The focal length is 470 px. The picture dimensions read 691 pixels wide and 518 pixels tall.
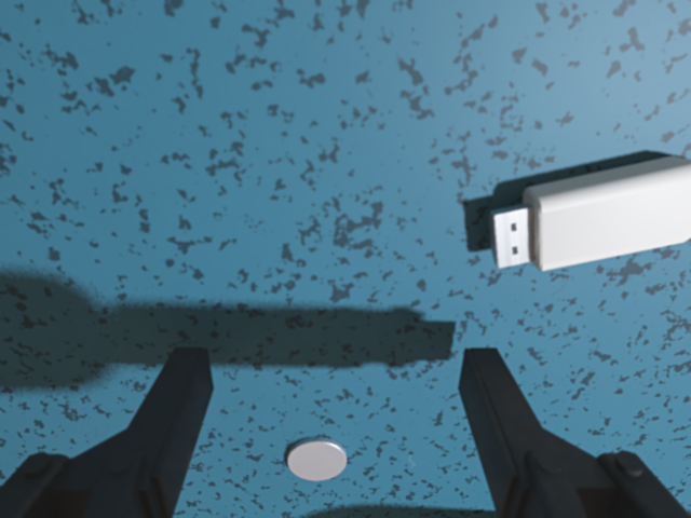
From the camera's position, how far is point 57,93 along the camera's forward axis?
0.316 ft

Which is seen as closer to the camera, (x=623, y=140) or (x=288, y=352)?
(x=623, y=140)

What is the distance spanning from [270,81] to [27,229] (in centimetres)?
6.8

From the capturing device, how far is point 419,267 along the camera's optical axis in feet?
0.393

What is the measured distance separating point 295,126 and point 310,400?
0.268 ft

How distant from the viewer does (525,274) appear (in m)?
0.122

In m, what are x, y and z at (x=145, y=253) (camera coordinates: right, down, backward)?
(-0.049, -0.001, -0.115)

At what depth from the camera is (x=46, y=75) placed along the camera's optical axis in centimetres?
9.5

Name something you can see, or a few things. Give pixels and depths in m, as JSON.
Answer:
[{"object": "coin", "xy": [316, 459], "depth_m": 0.151}, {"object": "plug", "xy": [596, 216], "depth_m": 0.103}]

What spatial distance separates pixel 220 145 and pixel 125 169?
2.2 centimetres

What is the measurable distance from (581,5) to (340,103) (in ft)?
0.165

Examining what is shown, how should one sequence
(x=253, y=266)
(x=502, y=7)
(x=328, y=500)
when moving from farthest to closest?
(x=328, y=500) > (x=253, y=266) > (x=502, y=7)

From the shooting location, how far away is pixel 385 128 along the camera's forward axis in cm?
10.2

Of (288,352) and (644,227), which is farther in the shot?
(288,352)

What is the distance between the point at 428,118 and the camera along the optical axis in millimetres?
101

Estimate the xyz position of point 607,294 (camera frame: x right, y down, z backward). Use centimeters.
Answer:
(7.0, 0.9, -12.6)

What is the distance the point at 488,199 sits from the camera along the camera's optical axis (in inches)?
4.38

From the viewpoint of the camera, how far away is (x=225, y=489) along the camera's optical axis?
0.526 feet
